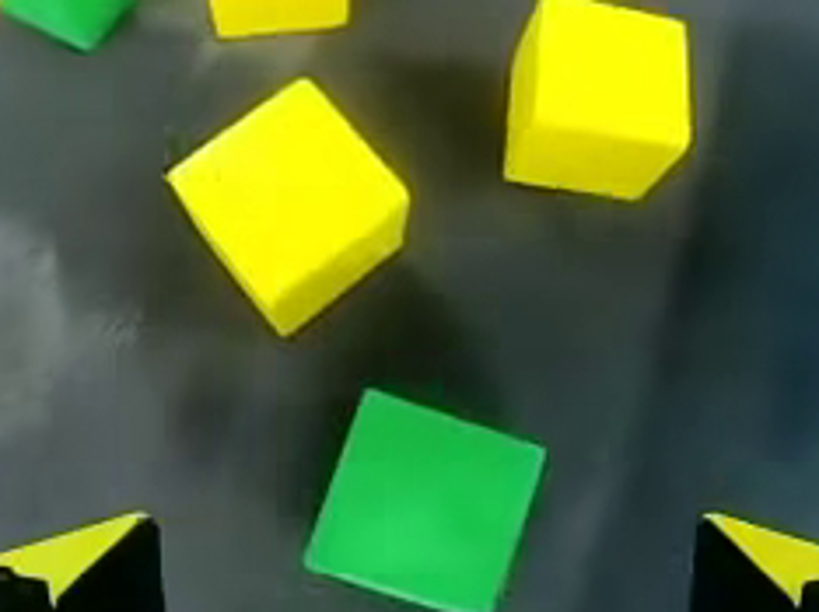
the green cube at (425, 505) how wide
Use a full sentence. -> The real-world width of the green cube at (425, 505) is close to 29 millimeters.
